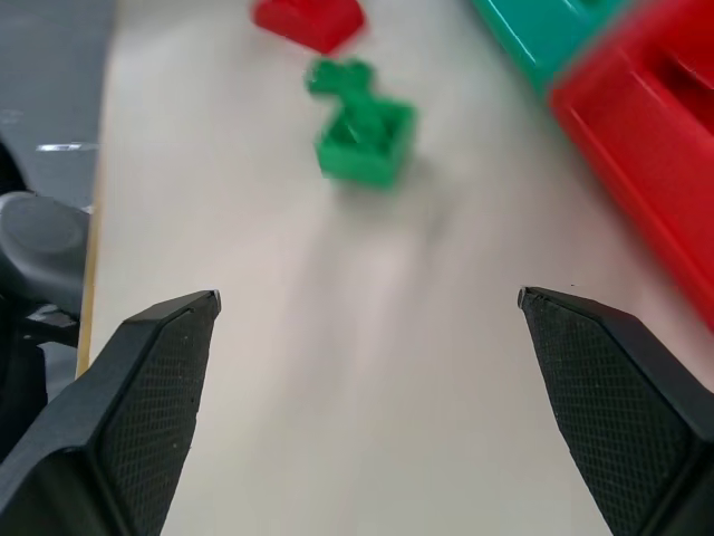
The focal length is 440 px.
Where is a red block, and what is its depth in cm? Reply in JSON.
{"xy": [320, 25], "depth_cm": 22.8}
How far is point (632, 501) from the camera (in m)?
0.064
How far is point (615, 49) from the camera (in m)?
0.141
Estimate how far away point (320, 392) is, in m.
0.144
